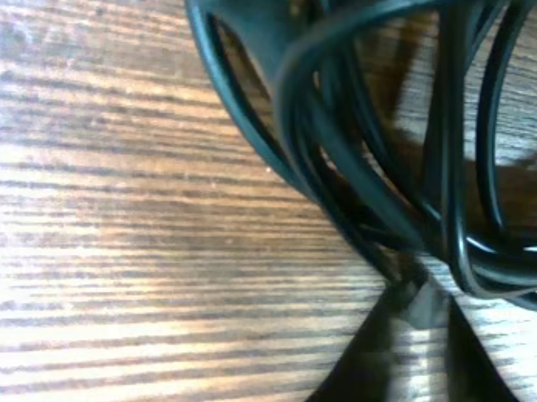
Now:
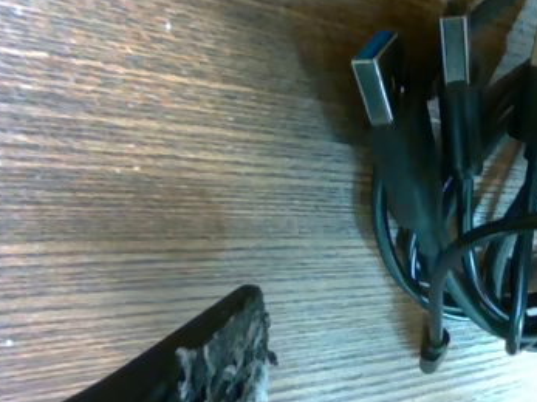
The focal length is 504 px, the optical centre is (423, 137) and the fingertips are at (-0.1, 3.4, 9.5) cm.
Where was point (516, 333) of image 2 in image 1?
[456, 250]
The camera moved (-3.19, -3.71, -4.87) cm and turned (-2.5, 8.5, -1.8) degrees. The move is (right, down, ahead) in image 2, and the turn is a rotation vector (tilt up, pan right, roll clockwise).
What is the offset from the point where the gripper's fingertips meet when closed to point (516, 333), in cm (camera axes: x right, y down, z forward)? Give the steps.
In image 1: (456, 250)
Lens distortion: small
With the camera's turn undone = (456, 250) rotated by (2.5, -8.5, 1.8) degrees = (378, 227)
Parallax in x = 378 - 516 = -138 px
Pixels from centre = 378 - 423 = -45 px
Depth = (focal length * move right - pixels from centre * move ahead) / parallax = (504 * (-3.19) - (-45) * (-4.87)) / (-138) = (-1607.76 - 219.15) / (-138) = -1826.91 / (-138) = 13.2 cm
Right of the camera = (x - centre x) * depth / focal length = (516 - 423) * 13.2 / 504 = 2.4 cm
Down from the camera = (y - centre y) * depth / focal length = (333 - 137) * 13.2 / 504 = 5.1 cm
Offset = (right, down, depth) - fingertips = (2.4, 5.1, 13.2) - (-0.1, 3.4, 9.5) = (2.5, 1.7, 3.7) cm
Between the fingers? no
